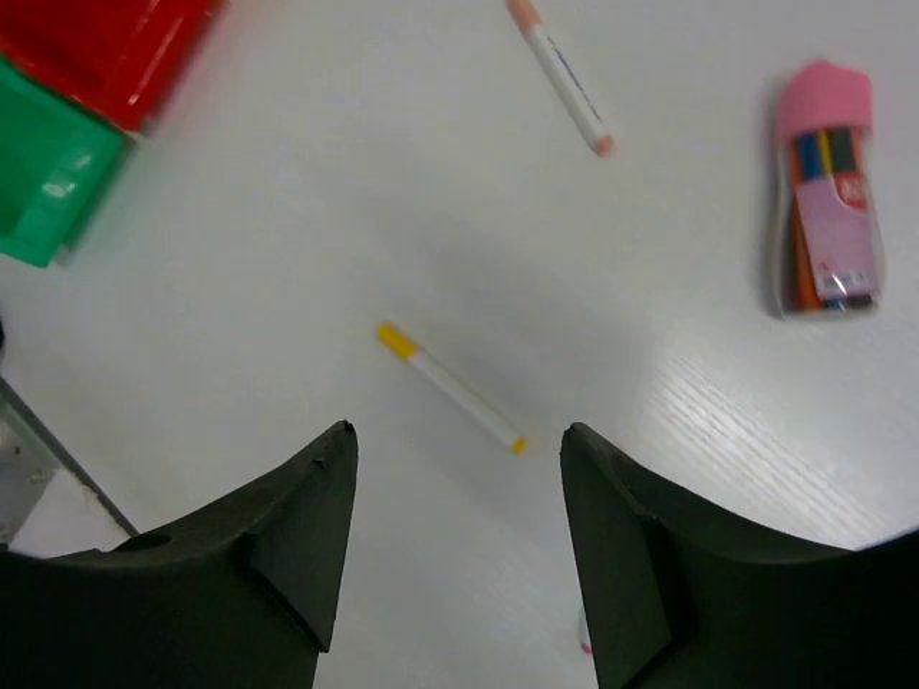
<question>Is it untrue that the pink-ended pen seen at x=553, y=63 is not left of the yellow-ended pen seen at x=394, y=338?</question>
<answer>no</answer>
<question>If the pink-ended pen seen at x=553, y=63 were spun around to face directly toward the yellow-ended pen seen at x=394, y=338, which side of the picture would it be facing, left or right?</question>
<answer>left</answer>
